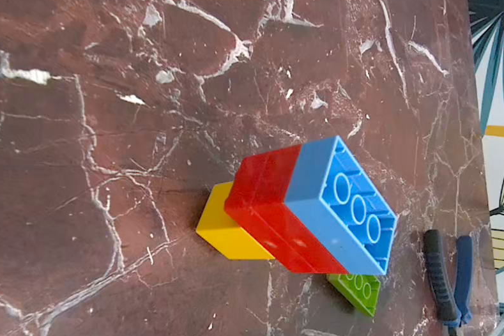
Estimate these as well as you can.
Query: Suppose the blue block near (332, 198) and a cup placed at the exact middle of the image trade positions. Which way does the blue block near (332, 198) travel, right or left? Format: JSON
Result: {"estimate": "left"}
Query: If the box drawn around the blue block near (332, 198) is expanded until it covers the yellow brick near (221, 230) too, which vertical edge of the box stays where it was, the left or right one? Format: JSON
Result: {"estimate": "right"}
